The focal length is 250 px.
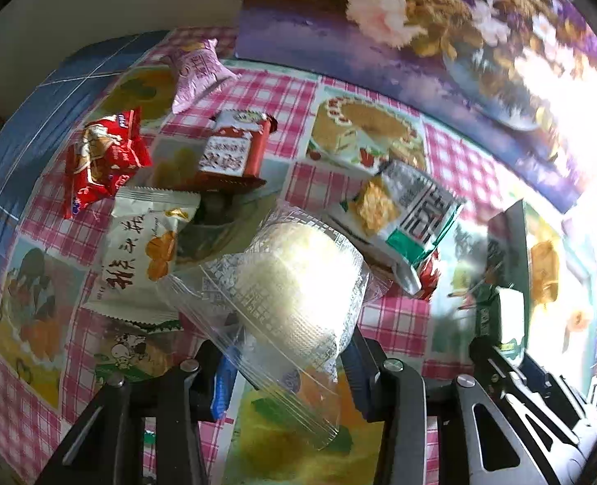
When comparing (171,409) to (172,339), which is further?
(172,339)

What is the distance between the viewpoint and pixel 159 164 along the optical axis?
0.562 ft

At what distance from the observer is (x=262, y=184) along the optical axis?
0.163 m

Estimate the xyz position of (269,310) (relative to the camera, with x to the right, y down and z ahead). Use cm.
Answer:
(-1.0, 2.4, 8.5)

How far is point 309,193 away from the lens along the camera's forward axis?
0.181m

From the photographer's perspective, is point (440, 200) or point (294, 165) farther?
point (294, 165)

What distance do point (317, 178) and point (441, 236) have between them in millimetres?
102

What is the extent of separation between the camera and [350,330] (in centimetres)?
9.5

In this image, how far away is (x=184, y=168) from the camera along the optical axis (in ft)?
0.568

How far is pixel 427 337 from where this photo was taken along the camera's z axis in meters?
0.155

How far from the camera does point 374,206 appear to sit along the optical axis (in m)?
0.125

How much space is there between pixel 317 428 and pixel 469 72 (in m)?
0.348

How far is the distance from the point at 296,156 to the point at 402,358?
0.551 ft

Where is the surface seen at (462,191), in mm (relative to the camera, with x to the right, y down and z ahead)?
(165, -53, 212)

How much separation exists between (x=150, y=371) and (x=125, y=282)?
0.171ft

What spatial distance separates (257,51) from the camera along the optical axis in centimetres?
23.0

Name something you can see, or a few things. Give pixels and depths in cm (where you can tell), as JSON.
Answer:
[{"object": "pink pack", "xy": [199, 74], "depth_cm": 17.5}, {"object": "green-and-silver pack", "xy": [409, 214], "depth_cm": 12.3}, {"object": "clear-wrapped pale cake", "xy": [293, 284]}, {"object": "brown-red pack", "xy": [236, 152], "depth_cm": 15.5}, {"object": "red pack", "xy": [104, 160], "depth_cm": 13.0}, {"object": "white pack", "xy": [145, 247], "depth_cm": 12.8}]

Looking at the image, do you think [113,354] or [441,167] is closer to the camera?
[113,354]
